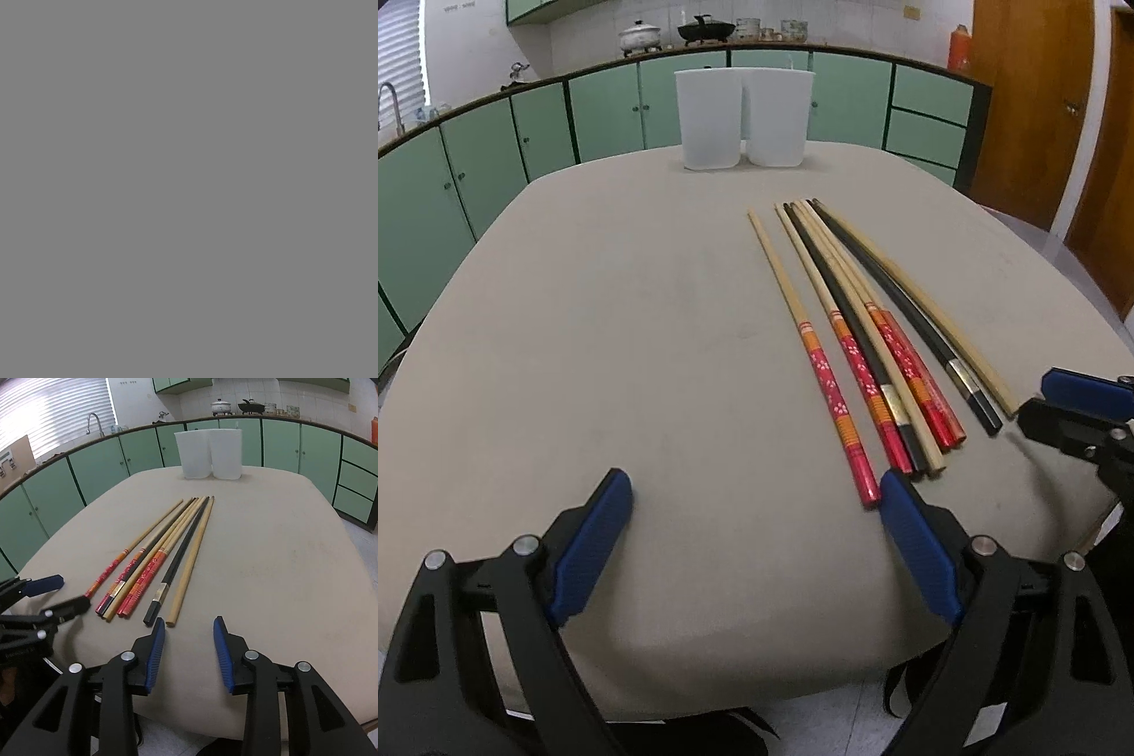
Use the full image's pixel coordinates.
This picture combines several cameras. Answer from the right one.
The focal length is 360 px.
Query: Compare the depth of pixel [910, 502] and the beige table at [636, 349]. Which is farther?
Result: the beige table at [636, 349]
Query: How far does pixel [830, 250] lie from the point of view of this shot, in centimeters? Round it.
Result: 22cm
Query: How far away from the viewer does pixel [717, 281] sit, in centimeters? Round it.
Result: 20cm
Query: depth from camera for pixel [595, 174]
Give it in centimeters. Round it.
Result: 37cm
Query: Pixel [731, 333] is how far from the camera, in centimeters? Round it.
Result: 17cm
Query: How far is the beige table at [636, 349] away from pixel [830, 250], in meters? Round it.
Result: 0.14m
